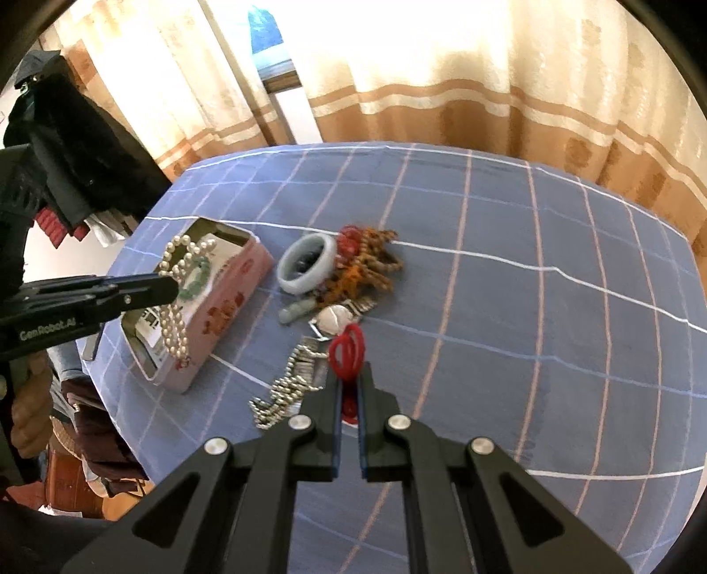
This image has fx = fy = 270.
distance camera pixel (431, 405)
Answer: It's 7.5 in away.
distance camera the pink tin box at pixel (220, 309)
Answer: It's 10.4 in away.
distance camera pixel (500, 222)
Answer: It's 10.0 in away.
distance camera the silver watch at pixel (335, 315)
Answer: It's 9.7 in away.
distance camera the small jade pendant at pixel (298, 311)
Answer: It's 10.2 in away.
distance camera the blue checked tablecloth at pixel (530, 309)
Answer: It's 7.9 in away.
